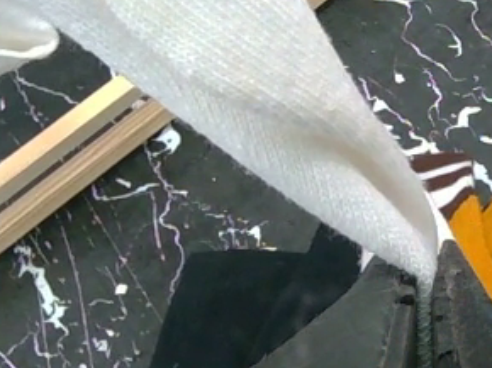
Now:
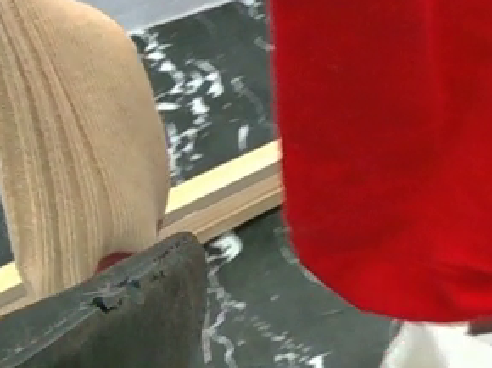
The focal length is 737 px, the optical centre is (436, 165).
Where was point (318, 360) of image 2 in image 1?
[256, 229]
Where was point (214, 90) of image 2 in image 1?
out of view
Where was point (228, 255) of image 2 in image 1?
[170, 148]
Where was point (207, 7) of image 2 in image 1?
out of view
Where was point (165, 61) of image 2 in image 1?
out of view
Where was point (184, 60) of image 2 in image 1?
out of view
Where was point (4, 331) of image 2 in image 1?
on the gripper
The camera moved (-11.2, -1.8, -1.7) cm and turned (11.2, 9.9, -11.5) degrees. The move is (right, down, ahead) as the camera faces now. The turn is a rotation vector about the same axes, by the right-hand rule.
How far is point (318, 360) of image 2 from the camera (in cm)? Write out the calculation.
Same point in image 1: (256, 229)
Lens distortion: small
Without the rotation = (256, 229) rotated by (-11.2, -9.9, 11.5) degrees = (80, 332)
Disparity in x = 80 − 318 = -238 px
Pixels from centre = 80 − 436 = -356 px
Depth = (focal length × move right − pixels from centre × move ahead) / disparity = (737 × (-11.2) − (-356) × (-1.7)) / (-238) = (-8254.4 − 605.2) / (-238) = -8859.6 / (-238) = 37.2 cm
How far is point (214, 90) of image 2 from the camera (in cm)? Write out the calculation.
Same point in image 1: out of view, so can't triangulate
Depth ≈ 48.5 cm
